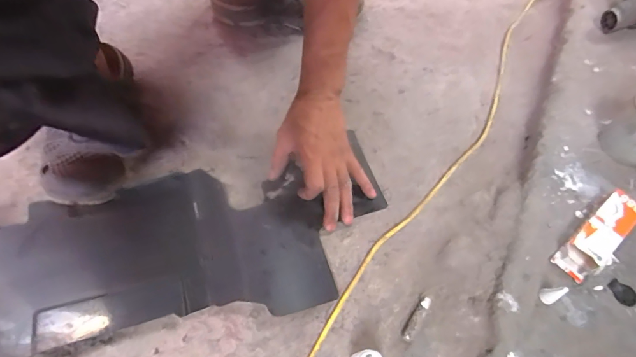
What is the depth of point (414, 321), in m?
0.407
